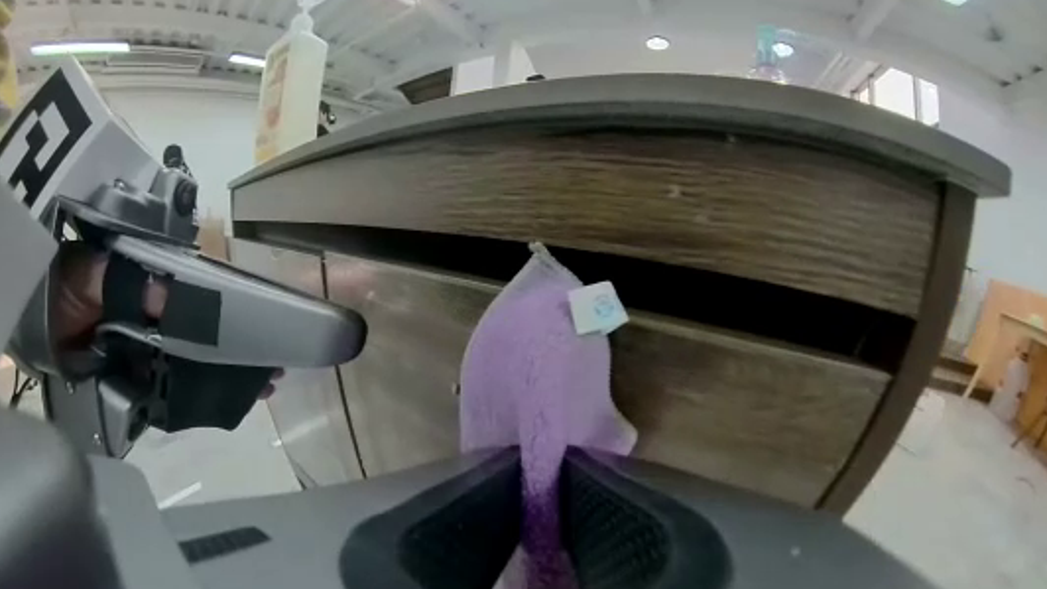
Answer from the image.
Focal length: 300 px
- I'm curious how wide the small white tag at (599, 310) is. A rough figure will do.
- 2cm
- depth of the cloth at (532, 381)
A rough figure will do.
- 10cm
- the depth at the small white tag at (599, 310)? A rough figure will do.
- 11cm
